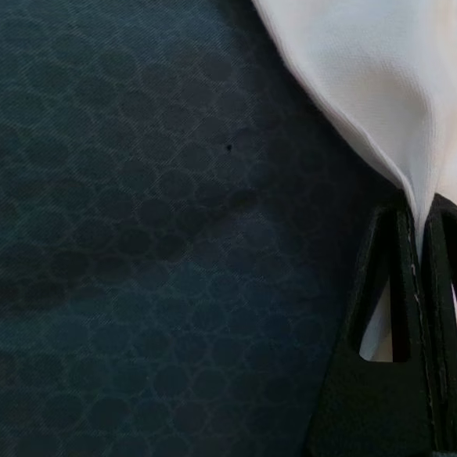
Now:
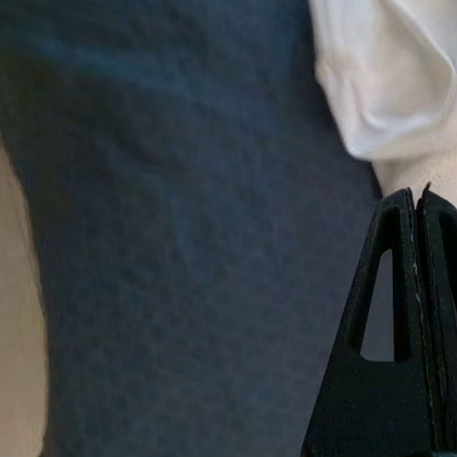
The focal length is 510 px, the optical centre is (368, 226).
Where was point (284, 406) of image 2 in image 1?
out of view
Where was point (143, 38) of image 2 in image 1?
out of view
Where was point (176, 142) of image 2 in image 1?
out of view
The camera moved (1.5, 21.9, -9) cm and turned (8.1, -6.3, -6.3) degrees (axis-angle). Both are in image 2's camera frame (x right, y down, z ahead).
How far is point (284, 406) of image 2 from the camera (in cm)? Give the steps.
In image 1: out of view, so can't triangulate
Depth ≈ 19.2 cm
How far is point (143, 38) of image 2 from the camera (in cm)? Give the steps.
In image 1: out of view, so can't triangulate
Depth ≈ 17.7 cm
